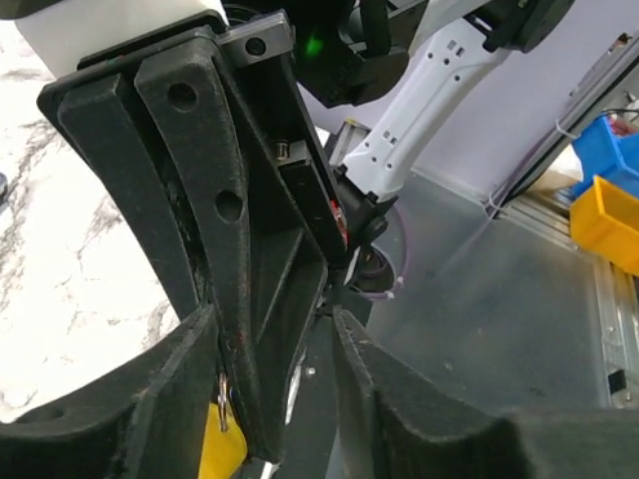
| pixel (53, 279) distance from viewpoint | 21 in |
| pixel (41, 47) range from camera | 6 in |
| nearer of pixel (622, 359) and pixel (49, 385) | pixel (49, 385) |
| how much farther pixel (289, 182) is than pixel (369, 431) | 4 in |
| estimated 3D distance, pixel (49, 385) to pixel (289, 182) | 16 in |
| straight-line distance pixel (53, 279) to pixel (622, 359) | 32 in |
